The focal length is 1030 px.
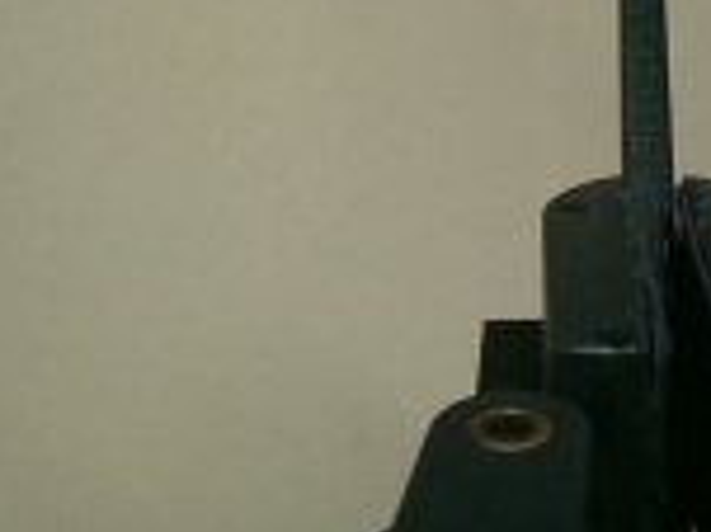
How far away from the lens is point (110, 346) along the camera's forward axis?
0.190 metres

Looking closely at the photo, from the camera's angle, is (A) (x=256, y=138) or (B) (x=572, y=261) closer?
(B) (x=572, y=261)

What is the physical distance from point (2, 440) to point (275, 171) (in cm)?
6.5

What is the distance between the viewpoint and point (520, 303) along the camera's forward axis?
18.3cm

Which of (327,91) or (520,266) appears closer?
(520,266)

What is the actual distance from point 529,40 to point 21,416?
0.117 m

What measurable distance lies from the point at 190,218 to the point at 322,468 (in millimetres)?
55

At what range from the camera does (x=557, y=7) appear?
211 millimetres

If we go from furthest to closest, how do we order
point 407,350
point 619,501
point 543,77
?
point 543,77, point 407,350, point 619,501

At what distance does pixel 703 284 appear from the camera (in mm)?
84

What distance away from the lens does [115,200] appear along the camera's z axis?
8.01 inches

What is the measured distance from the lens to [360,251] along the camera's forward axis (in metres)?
0.191

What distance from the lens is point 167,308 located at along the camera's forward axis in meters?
0.192

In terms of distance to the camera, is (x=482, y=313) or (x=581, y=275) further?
(x=482, y=313)

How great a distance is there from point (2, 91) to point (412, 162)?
0.272ft

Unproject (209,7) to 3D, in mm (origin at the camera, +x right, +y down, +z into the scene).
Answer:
(-30, -54, 221)

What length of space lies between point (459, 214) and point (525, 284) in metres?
0.019

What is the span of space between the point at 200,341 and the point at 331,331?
2.3 centimetres

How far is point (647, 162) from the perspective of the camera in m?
0.103

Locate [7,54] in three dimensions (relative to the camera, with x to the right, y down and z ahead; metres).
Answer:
(-0.069, -0.043, 0.222)

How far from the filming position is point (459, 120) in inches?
7.92

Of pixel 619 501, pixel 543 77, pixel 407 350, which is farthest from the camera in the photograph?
pixel 543 77

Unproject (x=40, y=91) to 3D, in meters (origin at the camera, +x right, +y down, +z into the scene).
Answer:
(-0.061, -0.035, 0.217)
